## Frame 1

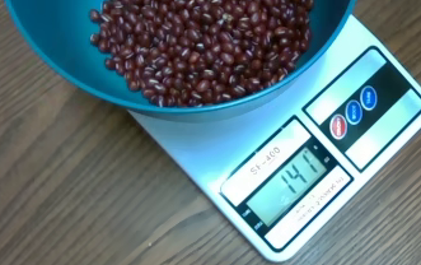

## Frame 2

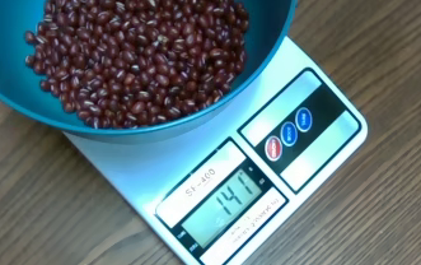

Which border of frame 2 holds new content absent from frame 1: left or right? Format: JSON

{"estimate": "right"}

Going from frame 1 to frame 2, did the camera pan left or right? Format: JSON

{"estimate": "right"}

